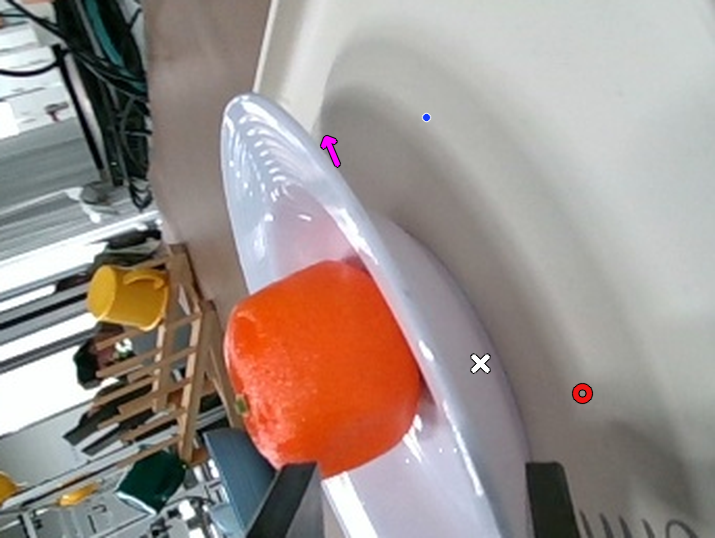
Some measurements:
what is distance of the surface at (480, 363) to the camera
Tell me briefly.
21.4 cm, roughly.
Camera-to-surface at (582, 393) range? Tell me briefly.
Somewhere near 18.9 cm.
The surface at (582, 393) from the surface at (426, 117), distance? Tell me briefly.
Looks like 8.2 cm.
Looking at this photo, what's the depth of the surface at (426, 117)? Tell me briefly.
It's roughly 21.4 cm from the lens.
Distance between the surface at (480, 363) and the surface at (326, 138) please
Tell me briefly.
That's roughly 12.4 cm.
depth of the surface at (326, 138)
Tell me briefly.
30.4 cm from the camera.
